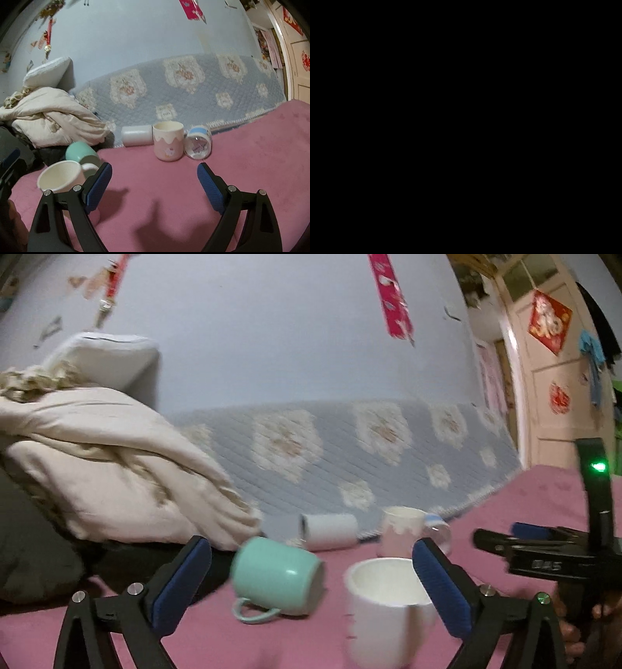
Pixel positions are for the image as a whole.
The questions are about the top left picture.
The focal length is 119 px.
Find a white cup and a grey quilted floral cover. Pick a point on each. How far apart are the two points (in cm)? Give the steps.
White cup: pixel (136, 135), depth ≈ 41.4 cm
Grey quilted floral cover: pixel (184, 93), depth ≈ 51.7 cm
Difference across the image ≈ 27.4 cm
Depth difference = 51.7 - 41.4 = 10.3 cm
Distance = sqrt(difference across the image^2 + depth difference^2) = sqrt(27.4^2 + 10.3^2) = 29.3 cm
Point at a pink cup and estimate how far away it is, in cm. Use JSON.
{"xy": [168, 143], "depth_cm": 29.1}
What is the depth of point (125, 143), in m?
0.422
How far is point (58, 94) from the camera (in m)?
0.380
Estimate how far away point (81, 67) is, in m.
0.612
